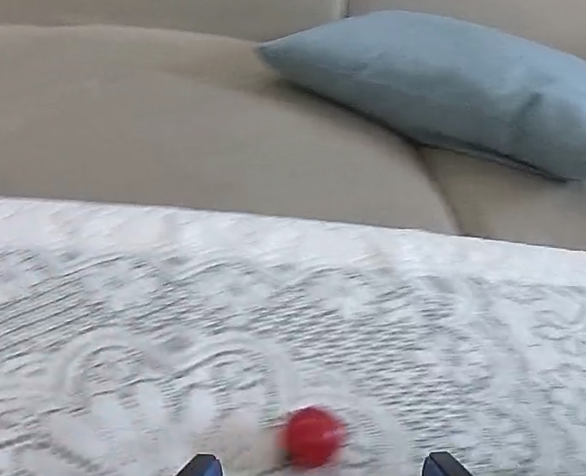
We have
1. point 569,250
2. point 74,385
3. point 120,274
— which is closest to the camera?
point 74,385

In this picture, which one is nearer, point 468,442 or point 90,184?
point 468,442

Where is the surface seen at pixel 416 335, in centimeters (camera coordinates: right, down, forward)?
(8.2, 6.4, 42.3)

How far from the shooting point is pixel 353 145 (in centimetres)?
70.9

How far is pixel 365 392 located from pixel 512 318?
0.160m

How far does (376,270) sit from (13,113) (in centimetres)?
41.9

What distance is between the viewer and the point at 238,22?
1.147 meters

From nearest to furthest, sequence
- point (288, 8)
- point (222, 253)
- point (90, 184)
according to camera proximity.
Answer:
point (222, 253) < point (90, 184) < point (288, 8)

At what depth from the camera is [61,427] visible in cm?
29.8

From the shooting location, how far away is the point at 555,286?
521 millimetres

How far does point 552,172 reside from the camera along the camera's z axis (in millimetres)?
725

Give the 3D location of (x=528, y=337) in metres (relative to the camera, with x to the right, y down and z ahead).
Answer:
(0.170, 0.070, 0.444)

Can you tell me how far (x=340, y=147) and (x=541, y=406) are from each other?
1.295ft

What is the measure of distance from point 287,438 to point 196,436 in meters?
0.048

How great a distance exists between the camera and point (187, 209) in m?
0.537

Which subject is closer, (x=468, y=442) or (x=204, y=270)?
(x=468, y=442)

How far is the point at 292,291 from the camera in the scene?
17.45 inches

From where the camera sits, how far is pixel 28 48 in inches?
33.11

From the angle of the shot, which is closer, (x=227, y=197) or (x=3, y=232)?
(x=3, y=232)

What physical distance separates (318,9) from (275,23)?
3.36 inches

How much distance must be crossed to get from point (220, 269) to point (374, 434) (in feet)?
0.564

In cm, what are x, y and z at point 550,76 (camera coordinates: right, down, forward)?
(31.0, -20.4, 73.3)

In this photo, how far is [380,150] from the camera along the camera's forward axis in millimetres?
726
